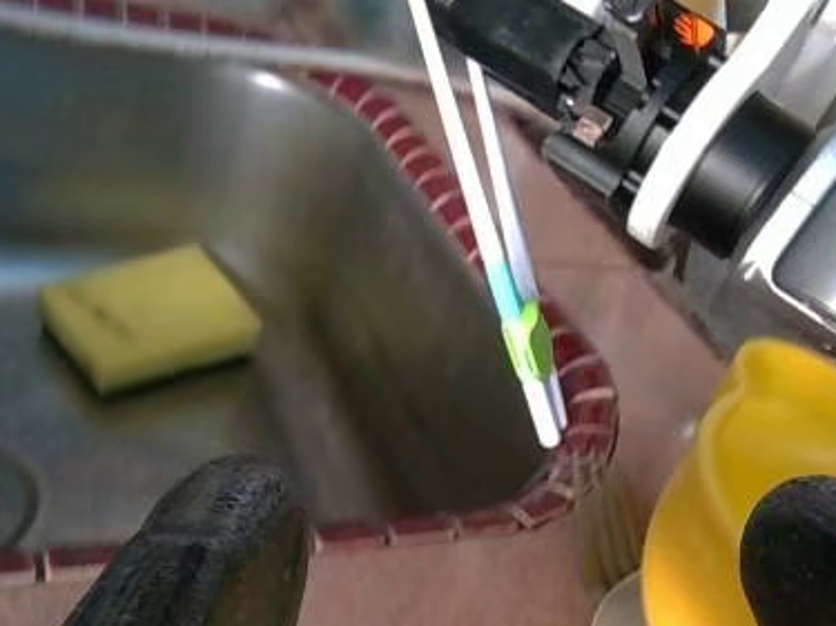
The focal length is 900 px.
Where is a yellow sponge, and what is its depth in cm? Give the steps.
Location: (150, 317)
Endpoints: (60, 343), (238, 293)
Size in pixels = √((238 - 60)² + (343 - 293)²) = 185 px
Actual size ≈ 9.3 cm
Depth = focal length · actual size / size in pixels = 900 · 9.3 / 185 = 45.2 cm
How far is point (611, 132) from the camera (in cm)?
28.3
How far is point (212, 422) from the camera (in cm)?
45.6
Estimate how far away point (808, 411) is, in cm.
22.1
